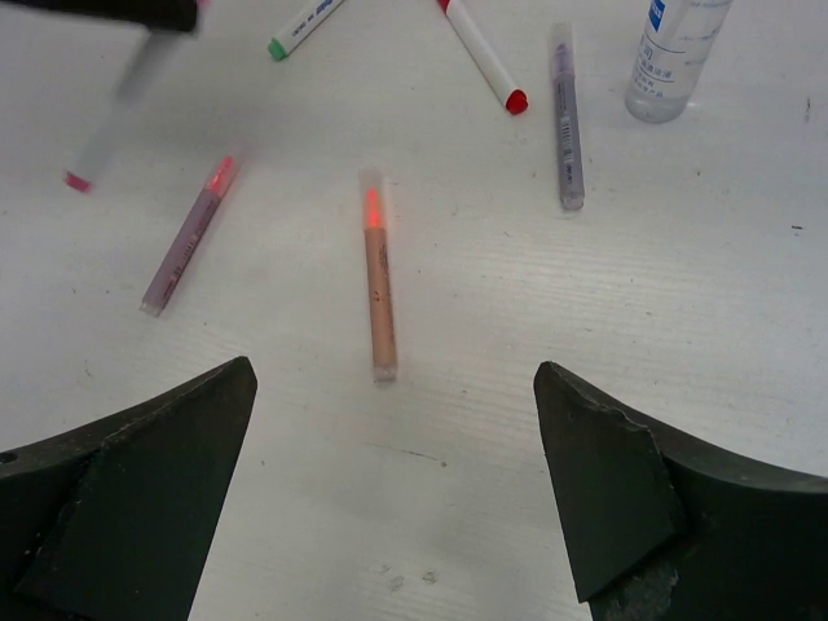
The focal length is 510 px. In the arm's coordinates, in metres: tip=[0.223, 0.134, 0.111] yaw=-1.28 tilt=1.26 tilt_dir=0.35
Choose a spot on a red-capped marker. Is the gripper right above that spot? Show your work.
Red-capped marker: at (512, 97)
Going straight down, the gripper lands at: (443, 426)
Offset right in the image ≈ 0.044 m
Offset up in the image ≈ 0.178 m
Image right, in the arm's axes = (cos(yaw), sin(yaw)) = (cos(-1.28), sin(-1.28)) = (0.287, -0.958)
Image up, in the arm's axes = (-sin(yaw), cos(yaw)) = (0.958, 0.287)
Move = offset right × image right + offset up × image up = 0.044 × (0.287, -0.958) + 0.178 × (0.958, 0.287) = (0.183, 0.009) m
Target = tip + move = (0.223, 0.134) + (0.183, 0.009) = (0.406, 0.143) m
Distance to move = √(0.183² + 0.009²) = 0.183 m
Lined up (within 0.02 m)? 0.183 ≥ 0.02, so no
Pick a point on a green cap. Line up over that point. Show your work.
Green cap: at (274, 48)
Going straight down, the gripper lands at: (443, 426)
Offset right in the image ≈ -0.105 m
Offset up in the image ≈ 0.245 m
Image right, in the arm's axes = (cos(yaw), sin(yaw)) = (cos(-1.28), sin(-1.28)) = (0.287, -0.958)
Image up, in the arm's axes = (-sin(yaw), cos(yaw)) = (0.958, 0.287)
Move = offset right × image right + offset up × image up = -0.105 × (0.287, -0.958) + 0.245 × (0.958, 0.287) = (0.205, 0.171) m
Target = tip + move = (0.223, 0.134) + (0.205, 0.171) = (0.428, 0.305) m
Distance to move = √(0.205² + 0.171²) = 0.267 m
Lined up already (within 0.02 m)? 0.267 ≥ 0.02, so no
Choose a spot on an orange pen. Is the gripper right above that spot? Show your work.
Orange pen: at (371, 188)
Going straight down, the gripper lands at: (443, 426)
Offset right in the image ≈ -0.037 m
Offset up in the image ≈ 0.132 m
Image right, in the arm's axes = (cos(yaw), sin(yaw)) = (cos(-1.28), sin(-1.28)) = (0.287, -0.958)
Image up, in the arm's axes = (-sin(yaw), cos(yaw)) = (0.958, 0.287)
Move = offset right × image right + offset up × image up = -0.037 × (0.287, -0.958) + 0.132 × (0.958, 0.287) = (0.116, 0.073) m
Target = tip + move = (0.223, 0.134) + (0.116, 0.073) = (0.339, 0.207) m
Distance to move = √(0.116² + 0.073²) = 0.137 m
Lined up (within 0.02 m)? 0.137 ≥ 0.02, so no
